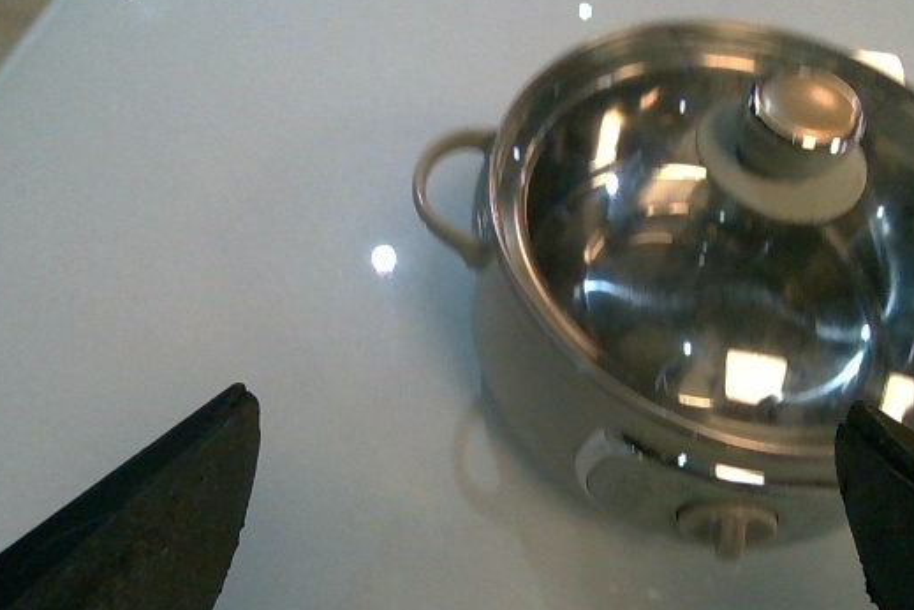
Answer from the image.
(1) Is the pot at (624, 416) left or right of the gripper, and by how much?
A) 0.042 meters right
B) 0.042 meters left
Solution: A)
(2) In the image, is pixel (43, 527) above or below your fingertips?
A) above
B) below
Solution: B)
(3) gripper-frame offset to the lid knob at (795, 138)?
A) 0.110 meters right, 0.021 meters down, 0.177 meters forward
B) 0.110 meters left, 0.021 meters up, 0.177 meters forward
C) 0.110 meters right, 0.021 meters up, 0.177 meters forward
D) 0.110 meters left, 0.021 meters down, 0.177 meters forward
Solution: A)
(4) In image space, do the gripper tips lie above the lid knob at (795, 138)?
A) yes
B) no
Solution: B)
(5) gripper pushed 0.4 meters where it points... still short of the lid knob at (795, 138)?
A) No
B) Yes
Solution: A)
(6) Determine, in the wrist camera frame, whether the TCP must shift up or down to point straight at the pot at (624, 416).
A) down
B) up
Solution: A)
